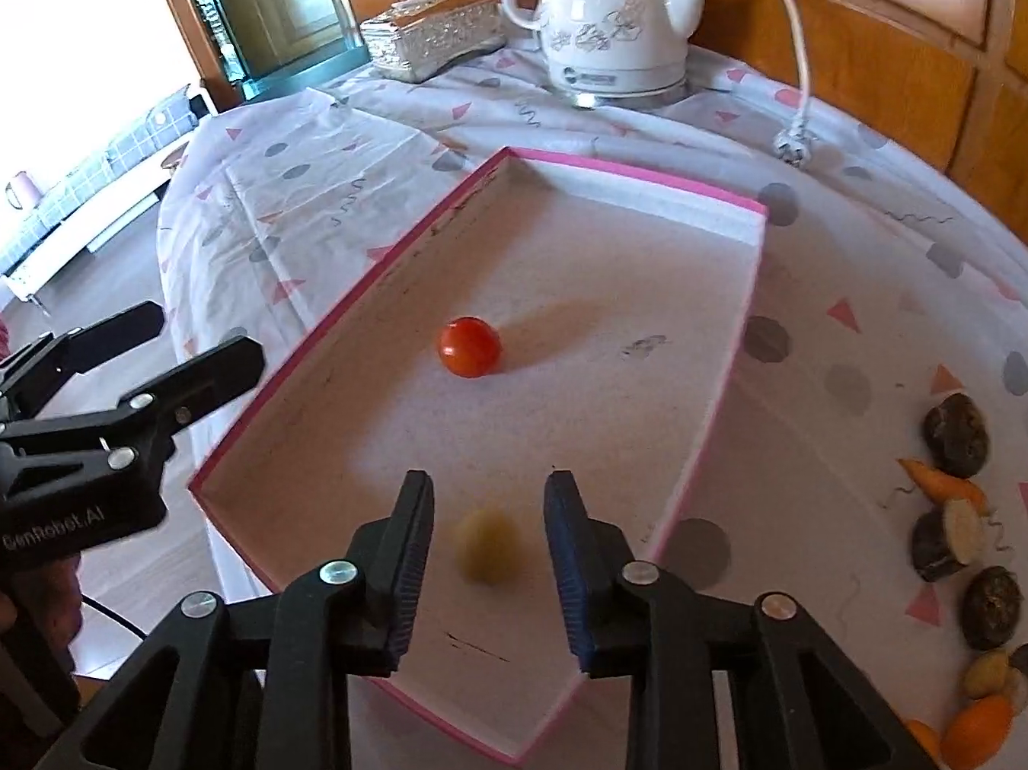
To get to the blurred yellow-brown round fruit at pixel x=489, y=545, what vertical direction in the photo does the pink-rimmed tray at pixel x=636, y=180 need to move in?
Down
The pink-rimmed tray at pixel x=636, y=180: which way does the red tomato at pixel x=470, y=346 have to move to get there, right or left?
Right
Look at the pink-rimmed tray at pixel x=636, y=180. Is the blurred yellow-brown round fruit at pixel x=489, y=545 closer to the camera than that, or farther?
Closer
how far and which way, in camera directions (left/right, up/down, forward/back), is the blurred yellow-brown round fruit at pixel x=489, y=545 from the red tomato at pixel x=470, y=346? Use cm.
1 centimeter to the right, 8 centimeters down and 4 centimeters back
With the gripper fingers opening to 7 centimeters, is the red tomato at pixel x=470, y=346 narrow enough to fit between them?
Yes
